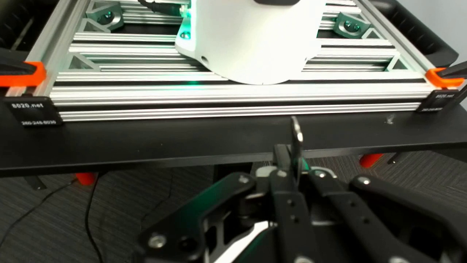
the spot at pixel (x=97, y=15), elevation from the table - 0.029 m
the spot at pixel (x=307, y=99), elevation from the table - 0.027 m
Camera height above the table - 0.233 m
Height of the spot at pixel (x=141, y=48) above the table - 0.037 m
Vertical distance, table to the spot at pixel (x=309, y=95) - 0.033 m
